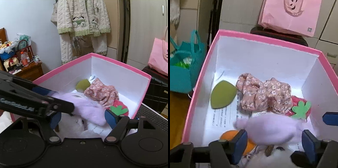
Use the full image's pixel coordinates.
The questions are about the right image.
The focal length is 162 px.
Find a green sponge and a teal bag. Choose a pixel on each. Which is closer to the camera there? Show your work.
Green sponge: pixel (223, 95), depth ≈ 26.4 cm
Teal bag: pixel (184, 70), depth ≈ 74.0 cm
Depths: 26.4 < 74.0
Answer: green sponge
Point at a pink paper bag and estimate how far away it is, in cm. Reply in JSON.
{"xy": [290, 11], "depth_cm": 80.4}
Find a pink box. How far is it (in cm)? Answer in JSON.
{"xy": [265, 39], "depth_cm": 28.1}
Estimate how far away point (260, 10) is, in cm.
88.2
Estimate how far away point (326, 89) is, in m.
0.276
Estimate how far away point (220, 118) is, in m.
0.263
